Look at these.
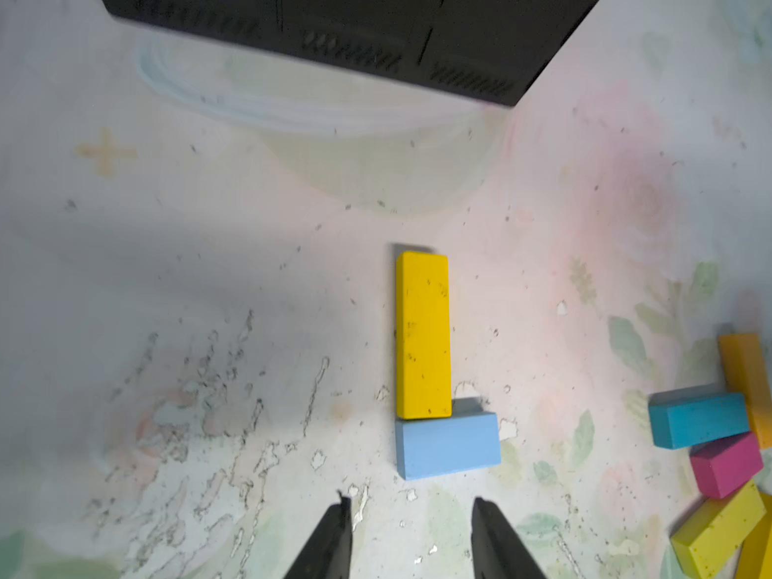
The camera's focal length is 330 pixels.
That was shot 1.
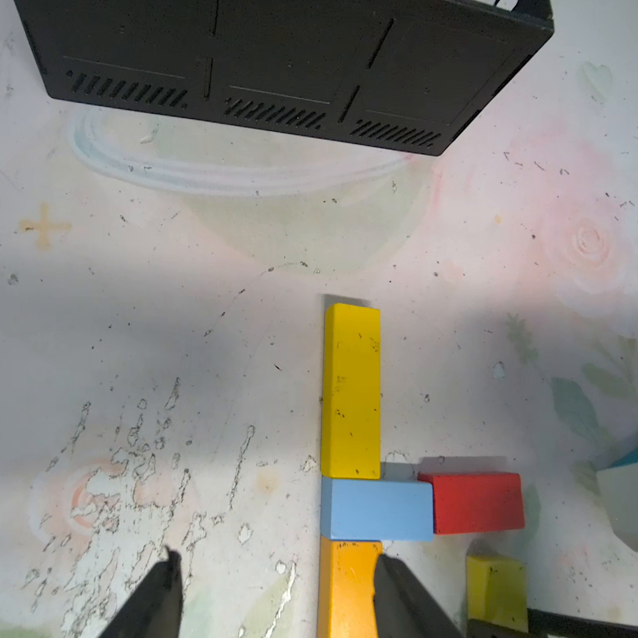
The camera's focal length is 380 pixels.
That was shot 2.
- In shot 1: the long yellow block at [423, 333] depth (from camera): 19 cm
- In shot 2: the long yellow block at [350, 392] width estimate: 3 cm
